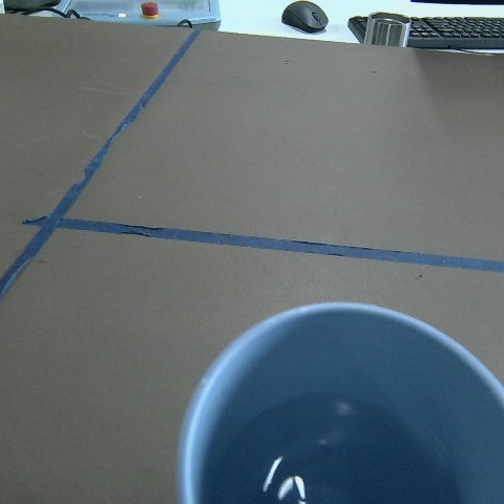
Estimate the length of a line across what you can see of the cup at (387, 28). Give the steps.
True size ~ 5.5 cm
Edge pixels: (366, 27), (408, 30)
Size in the image = sqrt((408 - 366)**2 + (30 - 27)**2) = 42 px
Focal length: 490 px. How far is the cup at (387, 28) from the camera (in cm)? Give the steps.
Depth = focal length * true size / size in the image = 490 * 5.5 / 42 = 64.2 cm
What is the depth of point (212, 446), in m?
0.159
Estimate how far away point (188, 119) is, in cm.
44.1
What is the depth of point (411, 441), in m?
0.184
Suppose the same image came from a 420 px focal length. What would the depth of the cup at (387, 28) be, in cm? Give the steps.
Depth = focal length * true size / size in the image = 420 * 5.5 / 42 = 55.0 cm
